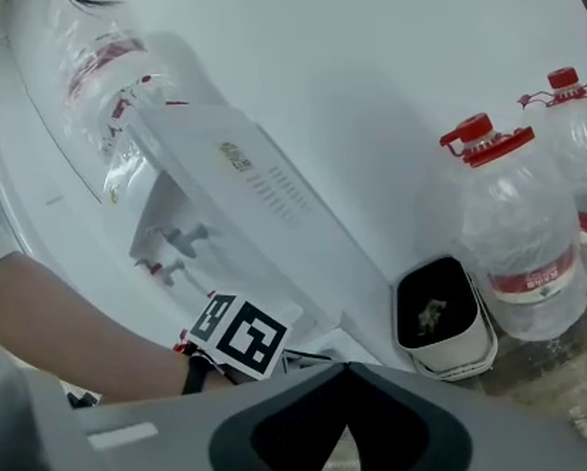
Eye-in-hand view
What depth does the camera see the bin at (443, 311) at, in mm?
411 mm.

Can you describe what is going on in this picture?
The view is tilted and shows a white water dispenser against a pale wall, with large clear plastic bottles nearby. A person's arm reaches in from the left, next to a cube printed with black and white square markers. Dark gripper parts show along the bottom edge.

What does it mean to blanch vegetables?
Boiling them briefly, then cooling them quickly.

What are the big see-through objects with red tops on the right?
They are large plastic water bottles.

